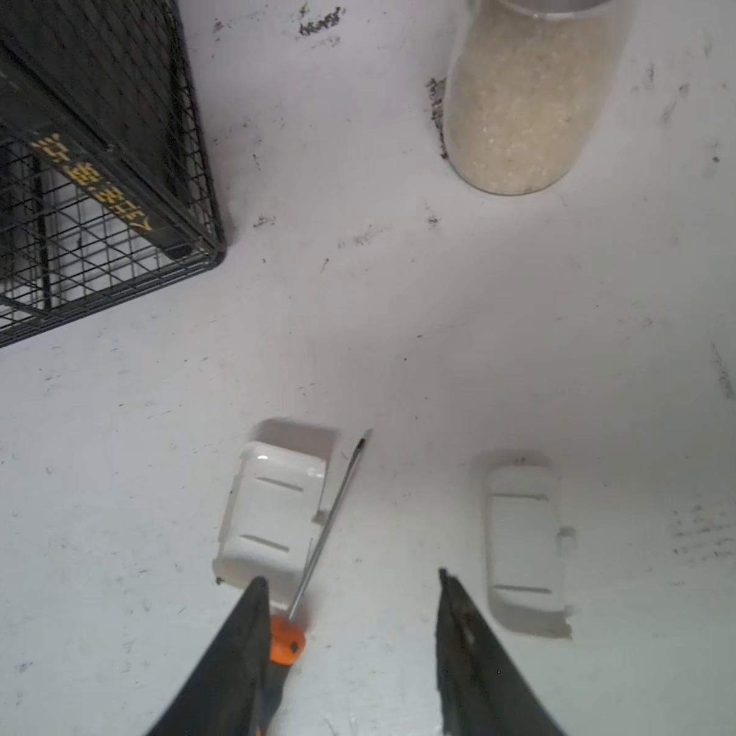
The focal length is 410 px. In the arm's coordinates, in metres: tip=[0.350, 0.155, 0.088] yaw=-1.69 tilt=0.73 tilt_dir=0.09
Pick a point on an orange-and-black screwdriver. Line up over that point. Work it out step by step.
Orange-and-black screwdriver: at (328, 509)
Where the gripper would land: (385, 542)
Gap right in the image ≈ -0.024 m
Gap up in the image ≈ 0.011 m
Image right, in the arm's axes = (cos(yaw), sin(yaw)) = (cos(-1.69), sin(-1.69)) = (-0.119, -0.993)
Image up, in the arm's axes = (-sin(yaw), cos(yaw)) = (0.993, -0.119)
Move = gap right · image right + gap up · image up = -0.024 · (-0.119, -0.993) + 0.011 · (0.993, -0.119) = (0.014, 0.023) m
New position = tip + move = (0.350, 0.155) + (0.014, 0.023) = (0.364, 0.178) m
Distance to move = √(0.014² + 0.023²) = 0.027 m
Lined up before the move (within 0.02 m)? 0.027 ≥ 0.02, so no
